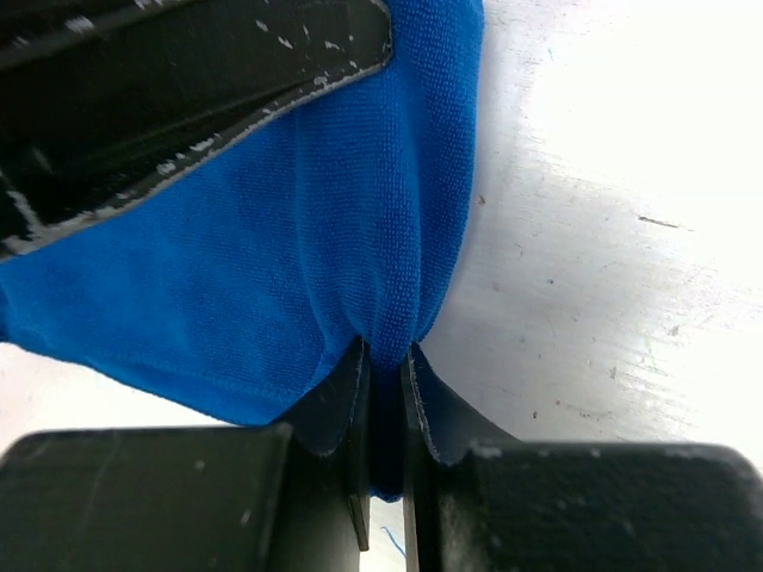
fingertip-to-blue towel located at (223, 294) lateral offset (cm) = left by 6.1
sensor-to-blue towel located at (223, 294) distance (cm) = 17.5
